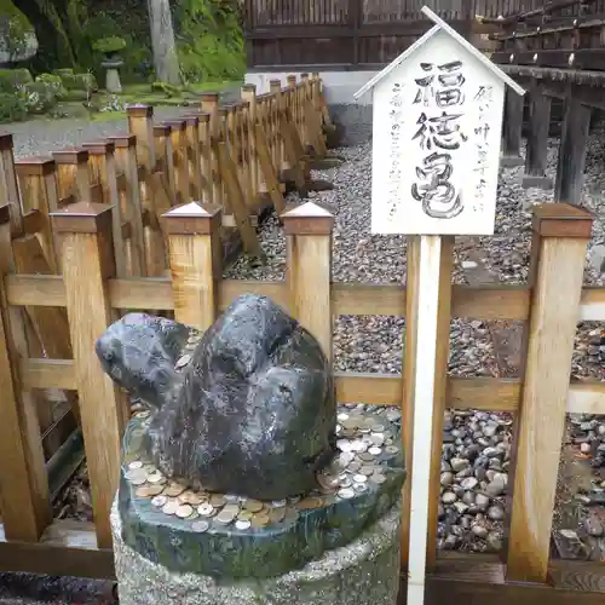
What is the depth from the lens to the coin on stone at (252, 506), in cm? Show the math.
Opposite edges: (243, 505), (263, 505)
Physical span parallel to the image plane ≈ 4.3 cm
Apparent span = 263 − 243 = 20 px
Focal length ≈ 660 px
Depth = focal length × physical span / apparent span = 660 × 4.3 / 20 = 141.9 cm
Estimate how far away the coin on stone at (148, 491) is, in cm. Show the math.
Opposite edges: (135, 492), (162, 489)
Physical span parallel to the image plane ≈ 6.1 cm
Apparent span = √((162 − 135)² + (492 − 489)²) = 27 px
Depth = focal length × physical span / apparent span = 660 × 6.1 / 27 = 149.1 cm
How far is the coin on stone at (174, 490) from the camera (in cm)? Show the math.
Opposite edges: (165, 487), (182, 493)
Physical span parallel to the image plane ≈ 4.0 cm
Apparent span = √((182 − 165)² + (493 − 487)²) = 18 px
Depth = focal length × physical span / apparent span = 660 × 4.0 / 18 = 146.7 cm
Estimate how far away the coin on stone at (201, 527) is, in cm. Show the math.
Opposite edges: (190, 525), (209, 525)
Physical span parallel to the image plane ≈ 4.0 cm
Apparent span = 209 − 190 = 19 px
Depth = focal length × physical span / apparent span = 660 × 4.0 / 19 = 138.9 cm
